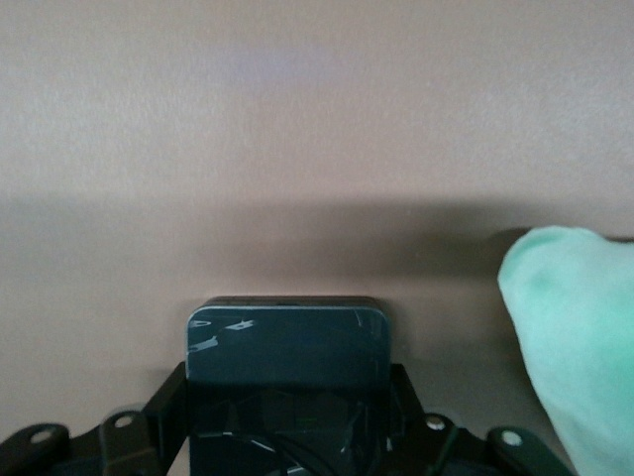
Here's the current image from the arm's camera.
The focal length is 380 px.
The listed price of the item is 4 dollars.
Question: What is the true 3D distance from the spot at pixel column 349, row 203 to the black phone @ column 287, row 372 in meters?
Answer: Somewhere around 0.065 m.

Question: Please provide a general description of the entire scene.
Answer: A dark, glossy phone with rounded corners stands between the black jaws of a gripper at the bottom of the view. A soft, mint-green item is partly visible on the right. The background is a plain, pale surface crossed by a blurred shadow.

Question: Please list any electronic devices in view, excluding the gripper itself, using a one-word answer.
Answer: Phone

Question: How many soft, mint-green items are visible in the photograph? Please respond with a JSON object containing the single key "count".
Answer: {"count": 1}

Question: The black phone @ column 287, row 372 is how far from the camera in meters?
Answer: Roughly 0.134 m from the viewpoint.

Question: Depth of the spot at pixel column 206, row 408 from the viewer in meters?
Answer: 0.134 m from the camera.

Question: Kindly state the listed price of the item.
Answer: The listed price of the item is 4 dollars.

